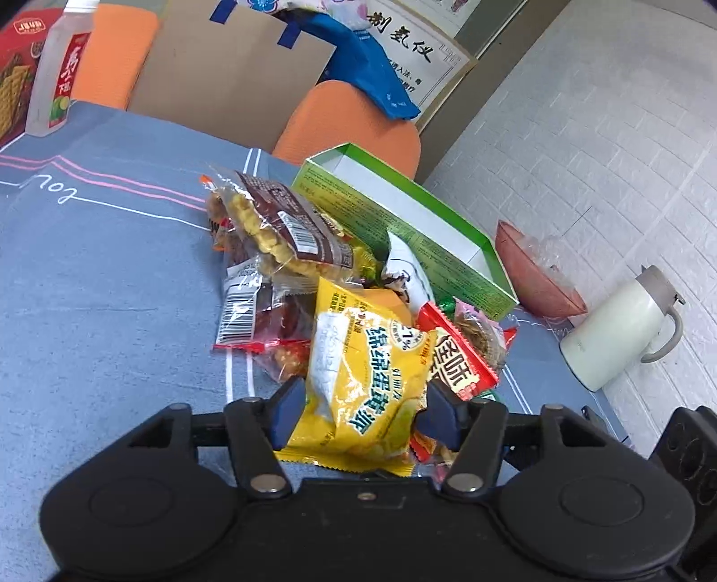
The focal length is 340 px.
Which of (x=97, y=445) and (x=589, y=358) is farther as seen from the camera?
(x=589, y=358)

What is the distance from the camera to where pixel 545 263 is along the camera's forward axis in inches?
22.18

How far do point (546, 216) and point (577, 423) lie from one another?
2.672 feet

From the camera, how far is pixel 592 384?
1.646 feet

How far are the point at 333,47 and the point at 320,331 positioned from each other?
76.7 cm

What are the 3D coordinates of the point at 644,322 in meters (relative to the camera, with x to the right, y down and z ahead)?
(0.475, 0.025, 0.429)

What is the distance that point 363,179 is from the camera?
19.11 inches

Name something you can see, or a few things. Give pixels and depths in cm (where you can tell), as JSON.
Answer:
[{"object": "red packet", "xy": [461, 358], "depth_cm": 23.4}, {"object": "blue tablecloth", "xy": [112, 291], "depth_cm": 15.6}, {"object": "pink bowl", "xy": [537, 273], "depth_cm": 49.6}, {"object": "white jug", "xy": [623, 326], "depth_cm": 45.3}, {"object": "yellow packet", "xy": [368, 366], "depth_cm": 15.9}, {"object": "drink bottle", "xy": [58, 75]}]

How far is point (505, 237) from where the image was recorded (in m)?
0.54

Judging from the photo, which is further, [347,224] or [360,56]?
[360,56]

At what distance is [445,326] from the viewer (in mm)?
247

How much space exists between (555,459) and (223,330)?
173 millimetres

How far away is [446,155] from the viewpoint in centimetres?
109.9

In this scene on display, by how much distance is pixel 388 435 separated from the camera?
0.15 meters

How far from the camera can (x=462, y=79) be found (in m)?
0.90

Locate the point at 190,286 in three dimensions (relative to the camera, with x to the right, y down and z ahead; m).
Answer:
(-0.117, -0.014, 0.197)

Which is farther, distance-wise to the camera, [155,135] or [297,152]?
[297,152]

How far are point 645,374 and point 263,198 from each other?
0.71 m
